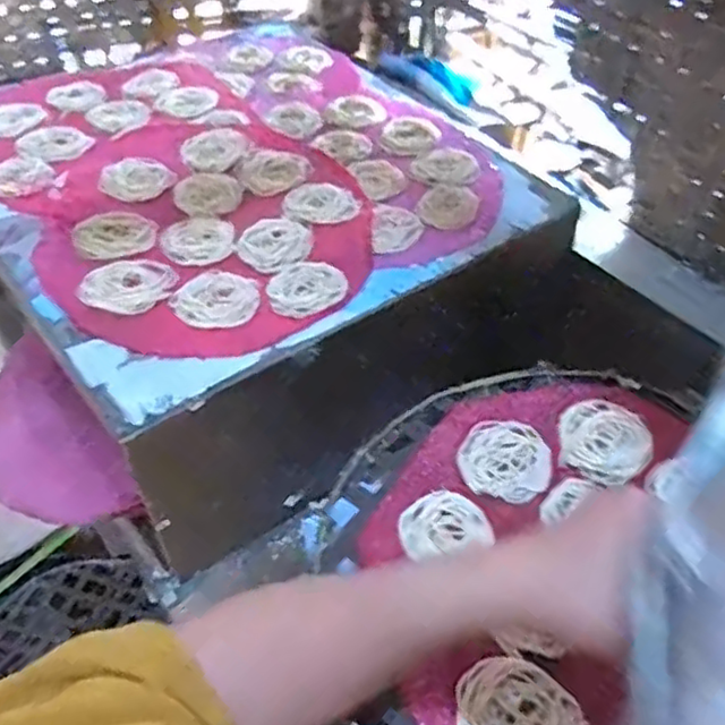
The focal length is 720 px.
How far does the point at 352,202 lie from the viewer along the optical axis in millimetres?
755

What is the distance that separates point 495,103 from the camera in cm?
122.5

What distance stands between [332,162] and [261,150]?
8.3 cm

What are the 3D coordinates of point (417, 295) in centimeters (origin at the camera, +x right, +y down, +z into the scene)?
(5.2, -6.2, 67.1)

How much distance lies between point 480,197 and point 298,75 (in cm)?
33.7

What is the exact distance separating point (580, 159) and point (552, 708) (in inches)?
34.30

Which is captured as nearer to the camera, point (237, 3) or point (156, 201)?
point (156, 201)

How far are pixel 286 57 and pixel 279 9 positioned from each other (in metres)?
0.40

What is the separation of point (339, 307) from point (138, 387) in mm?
186

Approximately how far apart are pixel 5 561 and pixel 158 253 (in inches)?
45.29

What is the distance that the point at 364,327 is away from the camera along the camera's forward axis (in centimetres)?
64.8

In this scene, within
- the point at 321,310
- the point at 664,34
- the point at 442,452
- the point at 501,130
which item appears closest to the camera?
the point at 442,452

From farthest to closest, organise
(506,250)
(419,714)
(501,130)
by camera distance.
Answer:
(501,130) > (506,250) > (419,714)

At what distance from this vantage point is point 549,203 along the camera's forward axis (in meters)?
0.79

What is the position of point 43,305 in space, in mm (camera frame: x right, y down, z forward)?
(-276, -49, 645)

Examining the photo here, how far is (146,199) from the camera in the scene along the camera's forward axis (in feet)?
2.51

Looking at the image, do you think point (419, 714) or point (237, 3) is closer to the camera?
point (419, 714)

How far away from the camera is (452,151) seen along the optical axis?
0.84 m

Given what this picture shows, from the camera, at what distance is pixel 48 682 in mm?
320

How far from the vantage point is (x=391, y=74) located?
4.290 feet

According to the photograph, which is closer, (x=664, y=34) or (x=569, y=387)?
(x=569, y=387)

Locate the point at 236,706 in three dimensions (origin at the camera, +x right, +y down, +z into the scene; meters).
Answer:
(-0.060, 0.165, 0.342)

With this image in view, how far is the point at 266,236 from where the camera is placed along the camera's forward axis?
2.351ft
